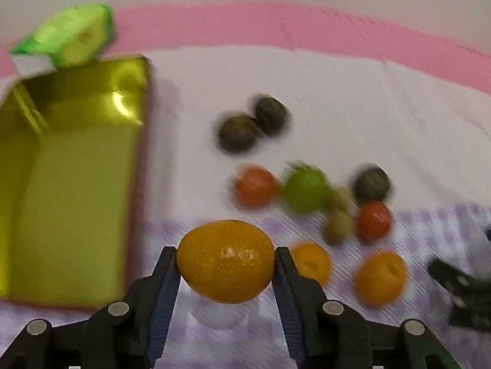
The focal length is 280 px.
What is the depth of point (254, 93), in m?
0.30
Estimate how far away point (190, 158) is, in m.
0.25
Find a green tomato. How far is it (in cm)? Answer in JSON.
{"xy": [305, 187], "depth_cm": 20.3}
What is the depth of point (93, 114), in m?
0.28
